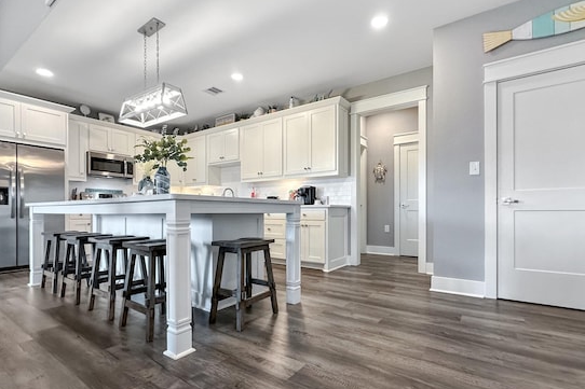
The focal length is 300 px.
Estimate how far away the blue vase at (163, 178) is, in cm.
233.8
